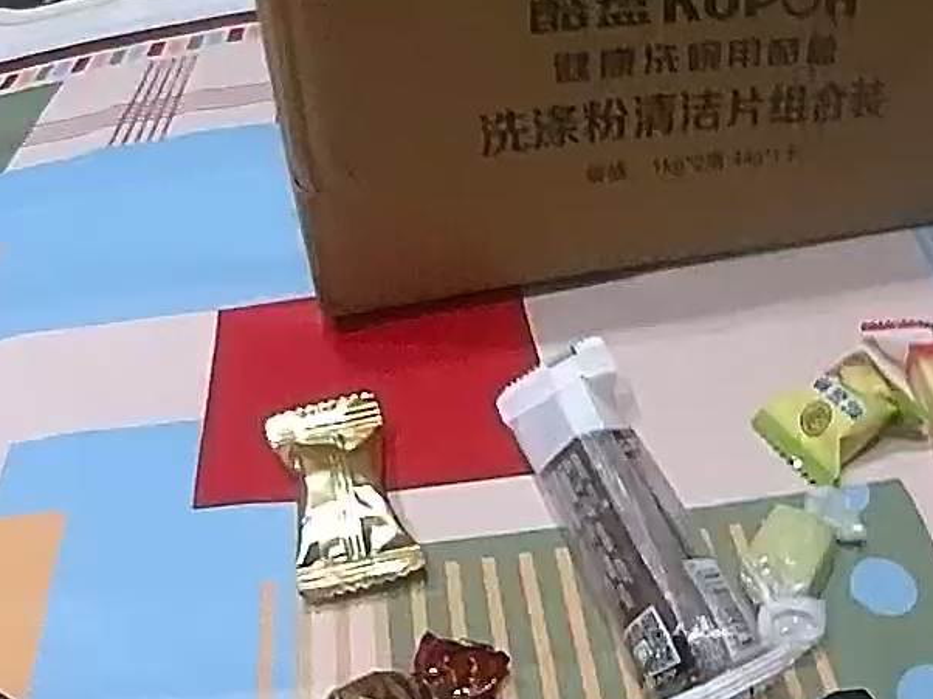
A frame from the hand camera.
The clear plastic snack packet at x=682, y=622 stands 17 mm high.
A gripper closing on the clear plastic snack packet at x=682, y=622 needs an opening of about 25 mm.
